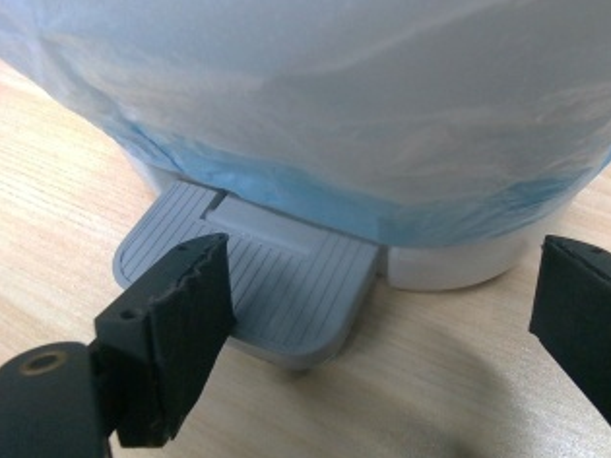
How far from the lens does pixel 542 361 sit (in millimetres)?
113

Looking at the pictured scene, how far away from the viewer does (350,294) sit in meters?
0.093

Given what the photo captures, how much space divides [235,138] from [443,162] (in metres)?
0.037

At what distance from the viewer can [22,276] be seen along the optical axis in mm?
145

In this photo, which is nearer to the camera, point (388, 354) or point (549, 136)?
point (549, 136)

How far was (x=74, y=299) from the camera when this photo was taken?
5.43 inches

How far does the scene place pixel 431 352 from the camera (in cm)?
11.8

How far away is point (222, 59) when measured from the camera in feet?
0.182

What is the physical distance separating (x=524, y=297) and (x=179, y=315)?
0.344 ft

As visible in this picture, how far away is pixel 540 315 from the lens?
0.286ft

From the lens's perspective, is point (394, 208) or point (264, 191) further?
point (264, 191)

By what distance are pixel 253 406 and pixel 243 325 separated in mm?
33

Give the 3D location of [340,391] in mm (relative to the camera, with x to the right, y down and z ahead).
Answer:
(10, 44, 114)

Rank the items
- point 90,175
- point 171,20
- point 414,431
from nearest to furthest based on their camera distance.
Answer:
point 171,20
point 414,431
point 90,175

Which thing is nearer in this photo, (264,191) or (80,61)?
(80,61)

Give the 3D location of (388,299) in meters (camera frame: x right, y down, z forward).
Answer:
(0.026, 0.022, 0.129)

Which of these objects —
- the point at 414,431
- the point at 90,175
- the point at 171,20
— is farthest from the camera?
the point at 90,175

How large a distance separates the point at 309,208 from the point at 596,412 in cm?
9.3

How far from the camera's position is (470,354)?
0.117 metres

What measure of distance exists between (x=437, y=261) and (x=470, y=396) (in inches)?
1.49

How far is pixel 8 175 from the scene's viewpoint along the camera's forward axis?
178 mm

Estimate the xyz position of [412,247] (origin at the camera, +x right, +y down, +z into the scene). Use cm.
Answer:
(2.7, 0.5, 10.3)

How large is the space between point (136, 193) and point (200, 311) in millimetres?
102
